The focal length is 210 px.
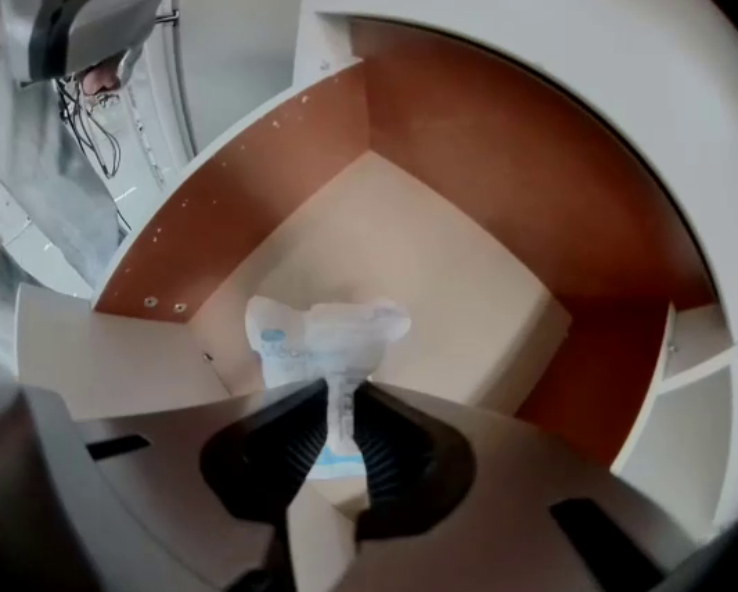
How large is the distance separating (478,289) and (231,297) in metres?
0.212

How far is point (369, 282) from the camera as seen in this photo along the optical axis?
6.49 inches

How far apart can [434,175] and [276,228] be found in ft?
0.487

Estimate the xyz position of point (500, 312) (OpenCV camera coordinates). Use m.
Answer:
(0.108, 0.015, 0.160)

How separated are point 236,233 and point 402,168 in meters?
0.160

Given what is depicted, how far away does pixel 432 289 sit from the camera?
6.43 inches

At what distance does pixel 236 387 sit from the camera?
6.09 inches

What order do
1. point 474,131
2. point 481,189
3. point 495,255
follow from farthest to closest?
1. point 495,255
2. point 481,189
3. point 474,131

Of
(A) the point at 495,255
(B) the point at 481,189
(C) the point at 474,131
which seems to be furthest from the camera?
(A) the point at 495,255

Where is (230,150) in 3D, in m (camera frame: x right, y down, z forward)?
(-0.081, -0.087, 0.091)

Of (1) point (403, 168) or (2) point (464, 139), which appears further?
(1) point (403, 168)

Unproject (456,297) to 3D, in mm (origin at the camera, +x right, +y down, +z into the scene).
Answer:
(69, 2, 162)

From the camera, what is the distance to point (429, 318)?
16.1cm

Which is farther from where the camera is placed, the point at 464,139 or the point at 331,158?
the point at 331,158

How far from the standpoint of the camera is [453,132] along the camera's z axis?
122 mm

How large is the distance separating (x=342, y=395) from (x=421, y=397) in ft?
0.134

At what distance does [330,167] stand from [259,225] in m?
0.082

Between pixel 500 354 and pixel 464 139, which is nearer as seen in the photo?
pixel 464 139

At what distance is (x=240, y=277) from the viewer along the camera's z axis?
166 millimetres

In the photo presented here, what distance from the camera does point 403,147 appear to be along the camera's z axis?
15.8 centimetres

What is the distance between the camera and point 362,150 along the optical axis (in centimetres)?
17.5

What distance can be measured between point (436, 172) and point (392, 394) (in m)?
0.170

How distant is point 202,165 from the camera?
0.279 feet
